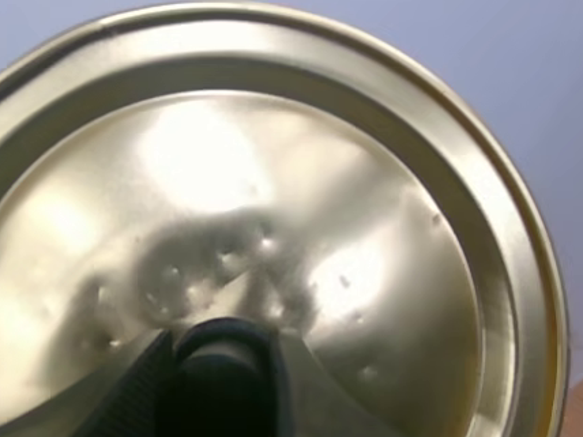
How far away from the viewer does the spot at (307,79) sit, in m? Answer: ~0.138m
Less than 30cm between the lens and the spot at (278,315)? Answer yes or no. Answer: Yes
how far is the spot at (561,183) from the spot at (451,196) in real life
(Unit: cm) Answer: ~35.0cm
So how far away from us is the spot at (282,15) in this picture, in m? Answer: ~0.134m
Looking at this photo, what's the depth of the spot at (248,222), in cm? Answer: ~14.2cm
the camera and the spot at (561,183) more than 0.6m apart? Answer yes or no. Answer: No
